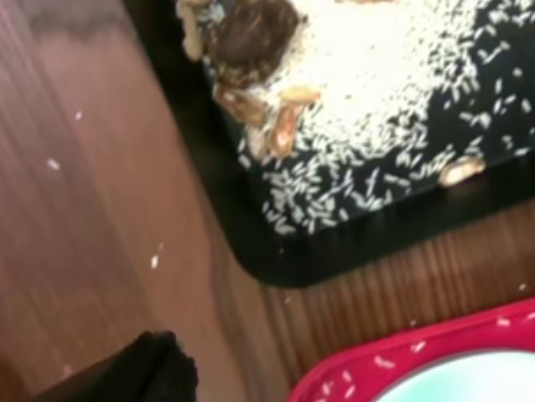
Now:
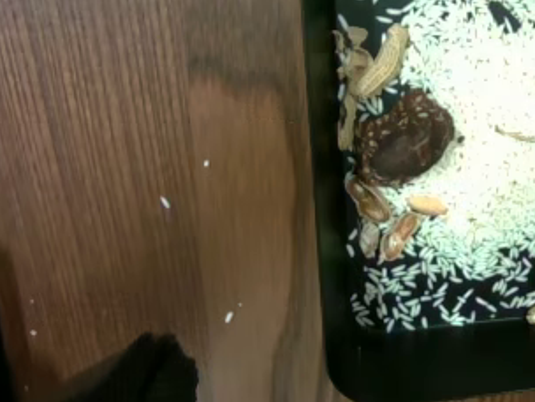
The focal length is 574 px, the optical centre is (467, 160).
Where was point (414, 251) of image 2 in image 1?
[306, 144]
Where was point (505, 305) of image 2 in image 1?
[416, 176]
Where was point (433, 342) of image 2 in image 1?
[358, 232]
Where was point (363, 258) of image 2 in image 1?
[259, 165]
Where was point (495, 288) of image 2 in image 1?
[399, 161]
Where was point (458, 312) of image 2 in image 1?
[373, 196]
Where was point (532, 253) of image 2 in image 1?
[421, 115]
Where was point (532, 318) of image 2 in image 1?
[446, 181]
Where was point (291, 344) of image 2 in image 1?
[224, 273]
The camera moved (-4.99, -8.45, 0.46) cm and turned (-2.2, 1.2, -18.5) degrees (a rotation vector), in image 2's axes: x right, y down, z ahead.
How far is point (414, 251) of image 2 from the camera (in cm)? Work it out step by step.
Match in image 1: (306, 144)
Lens distortion: small
With the camera's turn undone = (306, 144) rotated by (2.2, -1.2, 18.5) degrees = (310, 69)
Shift in y = 69 - 251 = -182 px
Pixels from centre = 69 - 160 = -91 px
Depth = (focal length * move down - pixels from centre * move ahead) / shift = (574 * (-8.45) - (-91) * 0.46) / (-182) = (-4850.3 - (-41.86)) / (-182) = -4808.44 / (-182) = 26.4 cm
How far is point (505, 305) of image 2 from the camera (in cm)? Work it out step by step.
Match in image 1: (416, 176)
Lens distortion: small
With the camera's turn undone = (416, 176) rotated by (2.2, -1.2, 18.5) degrees = (405, 135)
Shift in y = 135 - 305 = -170 px
Pixels from centre = 135 - 160 = -25 px
Depth = (focal length * move down - pixels from centre * move ahead) / shift = (574 * (-8.45) - (-25) * 0.46) / (-170) = (-4850.3 - (-11.5)) / (-170) = -4838.8 / (-170) = 28.5 cm
